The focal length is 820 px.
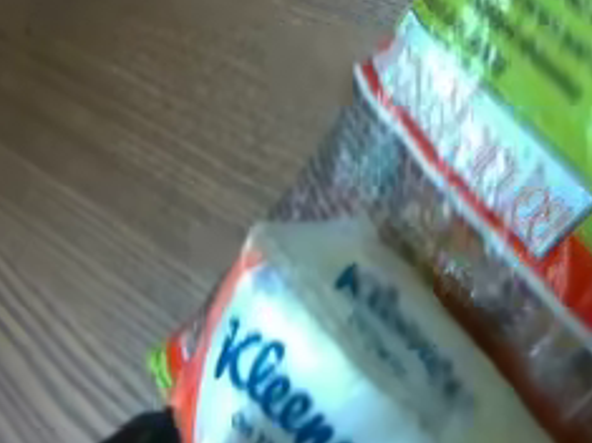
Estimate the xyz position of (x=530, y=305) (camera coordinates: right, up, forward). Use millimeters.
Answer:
(34, -12, 116)

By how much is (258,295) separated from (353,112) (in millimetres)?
48

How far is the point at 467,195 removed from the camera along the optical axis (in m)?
0.123

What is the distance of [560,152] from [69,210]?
0.153 metres

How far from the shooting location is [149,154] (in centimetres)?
21.1

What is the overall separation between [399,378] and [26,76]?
0.605 feet

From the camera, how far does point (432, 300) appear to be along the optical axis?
0.115 m

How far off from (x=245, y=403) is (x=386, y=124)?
53 mm

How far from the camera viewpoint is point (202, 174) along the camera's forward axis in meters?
0.198

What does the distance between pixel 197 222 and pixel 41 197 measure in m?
0.064

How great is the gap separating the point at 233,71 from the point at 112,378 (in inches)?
3.28

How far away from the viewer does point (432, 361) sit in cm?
10.4

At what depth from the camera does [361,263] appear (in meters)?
0.112

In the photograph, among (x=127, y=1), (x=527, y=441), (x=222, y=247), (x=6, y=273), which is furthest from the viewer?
(x=6, y=273)

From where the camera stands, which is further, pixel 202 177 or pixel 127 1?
pixel 127 1

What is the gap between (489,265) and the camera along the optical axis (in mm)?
120

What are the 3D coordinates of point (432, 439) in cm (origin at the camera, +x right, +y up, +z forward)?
(1.6, -2.5, 9.5)

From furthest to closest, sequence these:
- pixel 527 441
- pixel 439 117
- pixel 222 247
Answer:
pixel 222 247 > pixel 439 117 > pixel 527 441

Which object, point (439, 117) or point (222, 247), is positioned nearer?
point (439, 117)

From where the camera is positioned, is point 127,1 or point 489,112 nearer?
point 489,112

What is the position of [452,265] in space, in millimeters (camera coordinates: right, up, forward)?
(24, -7, 124)

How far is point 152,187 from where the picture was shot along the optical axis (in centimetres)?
20.9

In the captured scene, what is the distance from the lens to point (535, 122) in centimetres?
11.7
